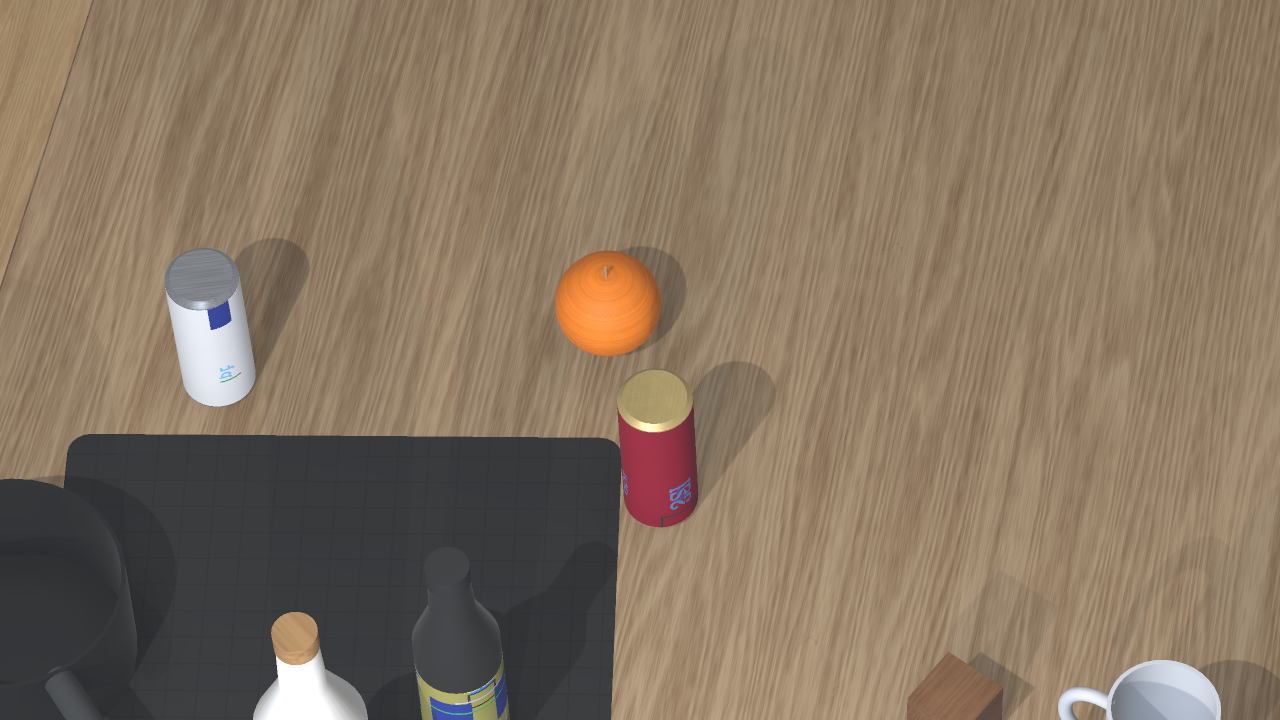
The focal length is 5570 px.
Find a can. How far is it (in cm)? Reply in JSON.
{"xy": [210, 327], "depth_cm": 394.9}
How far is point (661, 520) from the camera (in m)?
3.95
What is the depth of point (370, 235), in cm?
411.8
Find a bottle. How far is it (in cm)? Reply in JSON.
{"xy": [457, 647], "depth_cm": 373.1}
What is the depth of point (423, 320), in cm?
407.4
